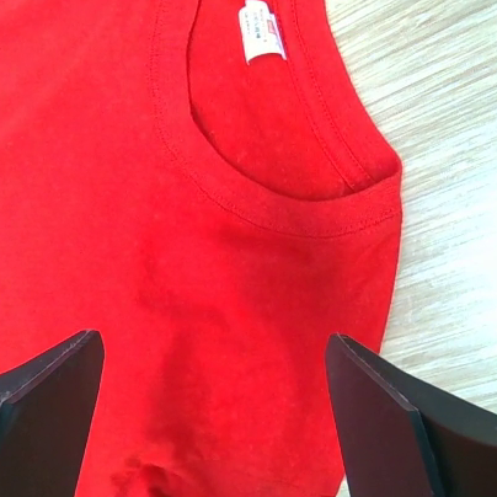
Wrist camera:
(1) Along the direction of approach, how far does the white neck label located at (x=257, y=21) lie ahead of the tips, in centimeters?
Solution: 17.4 cm.
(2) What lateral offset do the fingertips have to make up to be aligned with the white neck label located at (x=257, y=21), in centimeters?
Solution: Right by 2.1 cm.
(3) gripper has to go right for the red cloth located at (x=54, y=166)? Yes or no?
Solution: No.
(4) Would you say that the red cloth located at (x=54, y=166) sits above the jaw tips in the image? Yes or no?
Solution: Yes.
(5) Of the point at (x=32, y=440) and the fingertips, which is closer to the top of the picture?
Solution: The fingertips.
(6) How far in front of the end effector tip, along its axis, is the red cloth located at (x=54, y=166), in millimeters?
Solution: 167 mm.
